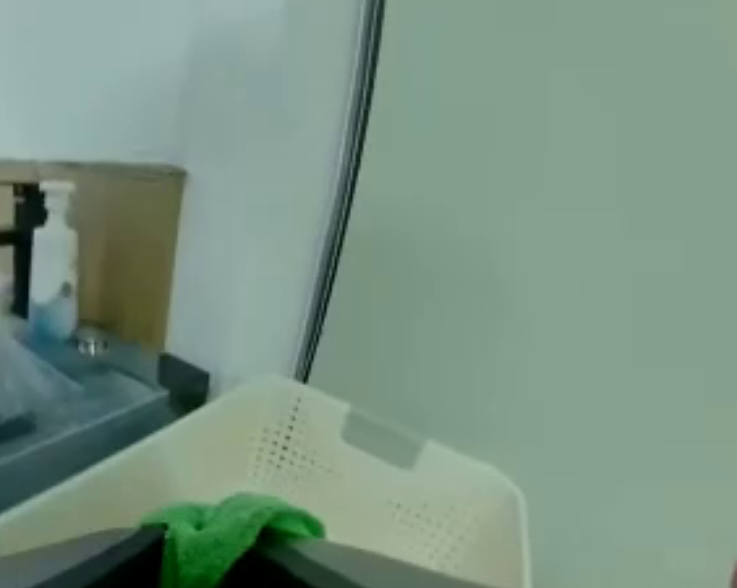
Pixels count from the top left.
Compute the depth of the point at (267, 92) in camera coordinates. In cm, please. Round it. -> approx. 35 cm
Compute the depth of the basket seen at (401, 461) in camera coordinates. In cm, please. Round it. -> approx. 35 cm
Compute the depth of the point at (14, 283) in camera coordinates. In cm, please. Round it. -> approx. 34 cm
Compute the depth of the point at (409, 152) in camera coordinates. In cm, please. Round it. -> approx. 53 cm
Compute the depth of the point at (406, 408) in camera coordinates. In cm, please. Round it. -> approx. 58 cm
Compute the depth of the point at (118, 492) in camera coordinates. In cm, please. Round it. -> approx. 19 cm
